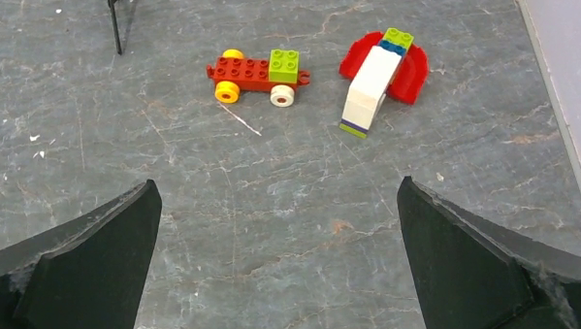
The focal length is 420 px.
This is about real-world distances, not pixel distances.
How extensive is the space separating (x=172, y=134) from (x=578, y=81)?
486mm

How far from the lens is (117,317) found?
11.3 cm

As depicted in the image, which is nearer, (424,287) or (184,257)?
(424,287)

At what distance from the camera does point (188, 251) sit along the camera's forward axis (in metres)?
0.41

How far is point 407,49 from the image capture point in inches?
19.06

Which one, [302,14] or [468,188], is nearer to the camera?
[468,188]

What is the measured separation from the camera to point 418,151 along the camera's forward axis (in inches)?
18.39

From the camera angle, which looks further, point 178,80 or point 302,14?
point 302,14

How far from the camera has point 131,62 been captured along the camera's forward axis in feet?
1.68

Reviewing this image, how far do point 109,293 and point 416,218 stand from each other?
8.9 centimetres

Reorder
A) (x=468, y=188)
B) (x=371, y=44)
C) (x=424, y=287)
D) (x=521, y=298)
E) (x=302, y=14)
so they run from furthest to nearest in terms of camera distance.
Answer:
(x=302, y=14)
(x=371, y=44)
(x=468, y=188)
(x=424, y=287)
(x=521, y=298)

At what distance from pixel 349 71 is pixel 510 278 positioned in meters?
0.43

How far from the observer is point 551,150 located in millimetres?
473

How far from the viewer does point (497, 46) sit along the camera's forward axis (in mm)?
543

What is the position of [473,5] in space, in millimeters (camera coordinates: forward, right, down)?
(577, 257, -223)

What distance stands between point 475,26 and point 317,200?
336 mm

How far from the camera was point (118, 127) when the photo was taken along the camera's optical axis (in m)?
0.47

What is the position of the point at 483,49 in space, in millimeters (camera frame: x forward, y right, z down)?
(540, 251, -149)

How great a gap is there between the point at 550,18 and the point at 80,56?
2.043 feet

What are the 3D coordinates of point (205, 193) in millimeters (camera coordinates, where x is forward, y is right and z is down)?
(437, -89, 30)

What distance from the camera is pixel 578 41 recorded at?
509 mm

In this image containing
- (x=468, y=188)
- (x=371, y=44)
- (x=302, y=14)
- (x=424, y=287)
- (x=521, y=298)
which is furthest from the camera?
(x=302, y=14)

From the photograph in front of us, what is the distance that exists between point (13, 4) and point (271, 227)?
1.568ft
